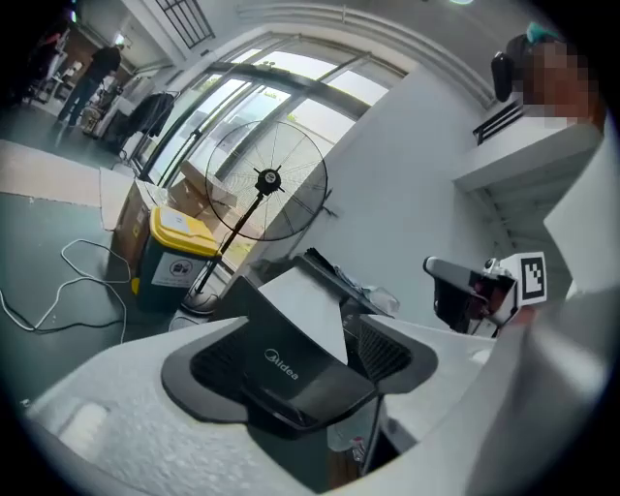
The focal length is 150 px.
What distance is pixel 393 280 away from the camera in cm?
116.3

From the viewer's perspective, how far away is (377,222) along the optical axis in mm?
1164

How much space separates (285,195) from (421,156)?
1444 millimetres

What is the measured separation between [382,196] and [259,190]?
1.005 meters

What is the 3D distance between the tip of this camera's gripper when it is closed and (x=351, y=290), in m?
0.586

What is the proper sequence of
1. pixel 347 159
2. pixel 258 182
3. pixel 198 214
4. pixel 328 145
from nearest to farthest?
pixel 258 182 < pixel 198 214 < pixel 347 159 < pixel 328 145

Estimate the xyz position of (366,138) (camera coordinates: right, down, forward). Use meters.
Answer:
(0.572, -1.010, 1.164)

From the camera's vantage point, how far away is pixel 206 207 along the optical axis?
1.066 metres

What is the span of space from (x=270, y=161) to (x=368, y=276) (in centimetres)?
118.8

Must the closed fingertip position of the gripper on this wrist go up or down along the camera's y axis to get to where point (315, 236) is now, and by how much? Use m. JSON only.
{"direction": "up", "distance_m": 0.108}

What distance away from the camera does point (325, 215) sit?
1.181 m

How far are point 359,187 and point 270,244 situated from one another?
89.4cm

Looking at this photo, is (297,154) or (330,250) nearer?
(297,154)

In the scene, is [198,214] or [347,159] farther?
[347,159]

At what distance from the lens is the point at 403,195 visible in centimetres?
115.1

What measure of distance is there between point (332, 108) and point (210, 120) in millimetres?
1840

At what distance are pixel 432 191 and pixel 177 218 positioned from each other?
206.1cm

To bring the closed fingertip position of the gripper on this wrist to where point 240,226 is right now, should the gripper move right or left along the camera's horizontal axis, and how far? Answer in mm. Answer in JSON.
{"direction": "left", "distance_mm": 482}

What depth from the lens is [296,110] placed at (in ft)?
5.264

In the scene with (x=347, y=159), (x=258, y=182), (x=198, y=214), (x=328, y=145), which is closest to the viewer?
(x=258, y=182)

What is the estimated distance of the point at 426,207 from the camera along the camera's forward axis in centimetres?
114.2

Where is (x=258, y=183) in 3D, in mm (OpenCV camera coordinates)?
(-319, -394, 894)

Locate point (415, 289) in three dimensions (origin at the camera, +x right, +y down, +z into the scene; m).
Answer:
(1.014, 0.429, 1.155)

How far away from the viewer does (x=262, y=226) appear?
1.105 m

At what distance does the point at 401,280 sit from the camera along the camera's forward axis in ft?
3.805

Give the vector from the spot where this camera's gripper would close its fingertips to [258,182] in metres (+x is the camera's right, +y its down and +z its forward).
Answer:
(-0.326, -0.453, 0.783)

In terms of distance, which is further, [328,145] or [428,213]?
[328,145]
